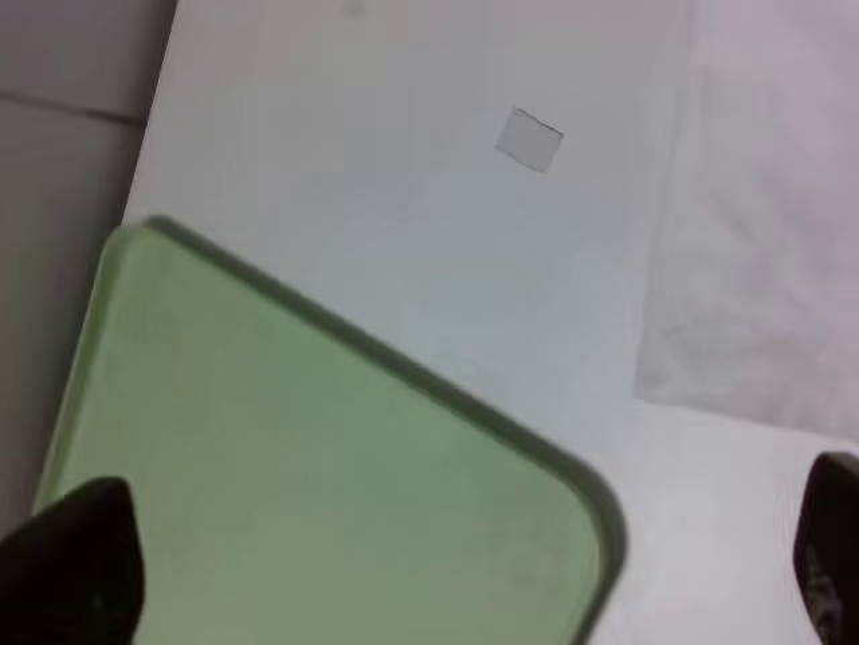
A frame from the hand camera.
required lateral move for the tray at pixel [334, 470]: Left
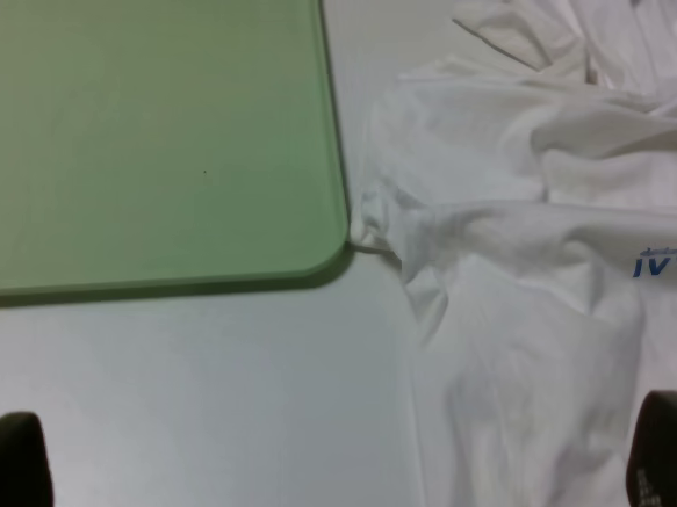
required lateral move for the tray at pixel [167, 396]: Left
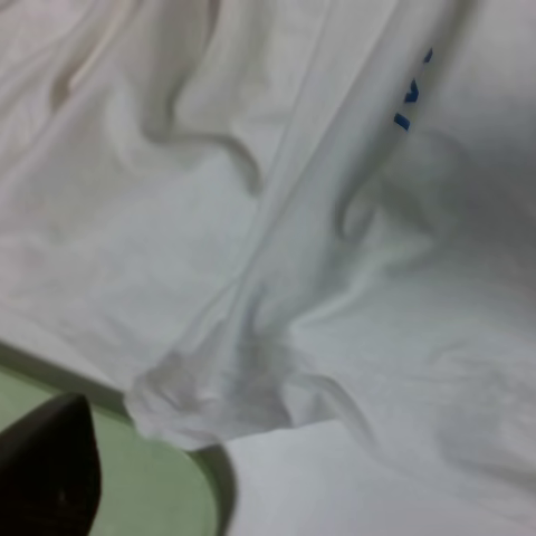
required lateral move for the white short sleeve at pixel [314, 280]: Left
